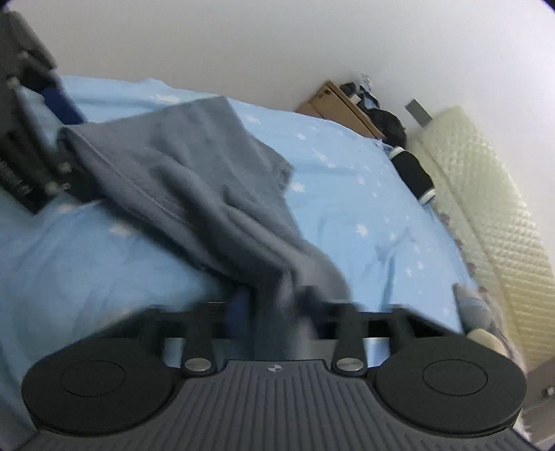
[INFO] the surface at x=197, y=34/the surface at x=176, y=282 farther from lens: surface at x=197, y=34
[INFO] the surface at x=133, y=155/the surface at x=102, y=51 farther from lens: surface at x=102, y=51
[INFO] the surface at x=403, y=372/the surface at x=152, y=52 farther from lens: surface at x=152, y=52
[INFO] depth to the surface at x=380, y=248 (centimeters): 41
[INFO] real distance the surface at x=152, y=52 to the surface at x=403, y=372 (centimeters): 86
